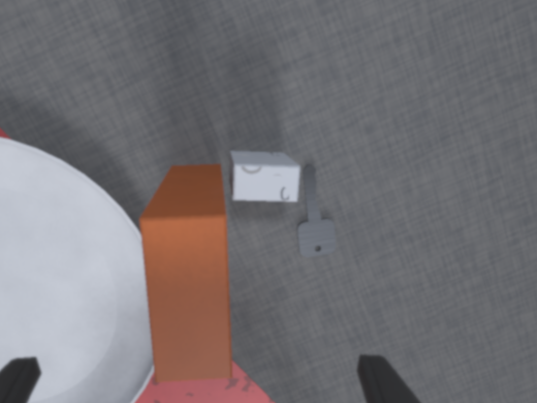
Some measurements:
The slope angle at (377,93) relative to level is 0°.
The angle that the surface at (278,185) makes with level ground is 0°.
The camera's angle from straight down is 15°.
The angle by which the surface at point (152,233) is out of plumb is 90°.
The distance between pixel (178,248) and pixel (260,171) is 0.072 m.
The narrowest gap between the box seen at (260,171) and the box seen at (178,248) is 0.004 m.
